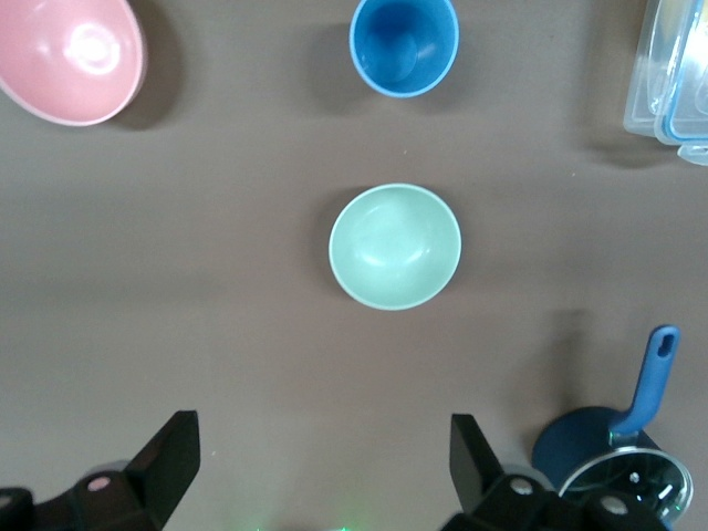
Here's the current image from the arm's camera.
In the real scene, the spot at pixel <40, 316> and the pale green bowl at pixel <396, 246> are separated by 43 cm, point to point.
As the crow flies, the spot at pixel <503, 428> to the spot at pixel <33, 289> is 63 cm.
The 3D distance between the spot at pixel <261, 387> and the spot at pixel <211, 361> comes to 7 cm.
